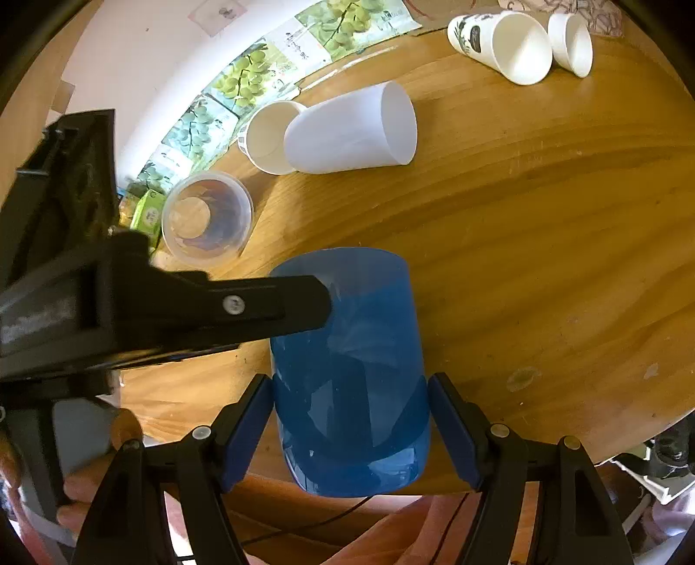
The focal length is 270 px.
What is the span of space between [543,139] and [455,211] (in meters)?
0.09

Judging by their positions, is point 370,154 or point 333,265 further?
point 370,154

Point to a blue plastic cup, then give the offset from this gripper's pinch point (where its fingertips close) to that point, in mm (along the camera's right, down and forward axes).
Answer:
(347, 370), offset (-2, -14, -36)

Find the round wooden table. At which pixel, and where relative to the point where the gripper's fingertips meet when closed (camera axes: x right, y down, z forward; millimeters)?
[542,260], offset (99, -60, -16)

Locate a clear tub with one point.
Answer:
(207, 217)

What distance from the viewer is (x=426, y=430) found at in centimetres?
10.1

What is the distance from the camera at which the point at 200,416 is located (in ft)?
0.73

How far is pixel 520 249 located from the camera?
12.0 cm

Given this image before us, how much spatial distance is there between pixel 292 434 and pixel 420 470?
5.7 cm

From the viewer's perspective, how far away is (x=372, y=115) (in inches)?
4.99

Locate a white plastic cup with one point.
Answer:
(352, 130)

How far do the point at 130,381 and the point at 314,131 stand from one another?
536 mm

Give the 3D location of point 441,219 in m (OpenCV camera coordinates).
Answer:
(0.054, -0.052, 0.148)

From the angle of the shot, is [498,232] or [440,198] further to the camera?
[440,198]

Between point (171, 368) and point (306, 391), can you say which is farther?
point (171, 368)

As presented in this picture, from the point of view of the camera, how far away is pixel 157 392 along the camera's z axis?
294mm

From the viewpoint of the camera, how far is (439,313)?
13.7 cm

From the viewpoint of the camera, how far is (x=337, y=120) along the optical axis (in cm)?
14.1

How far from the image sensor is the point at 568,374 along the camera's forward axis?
0.10 meters

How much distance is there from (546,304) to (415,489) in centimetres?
11.9

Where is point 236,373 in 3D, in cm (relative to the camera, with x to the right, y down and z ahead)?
(-9.7, 5.7, 20.7)
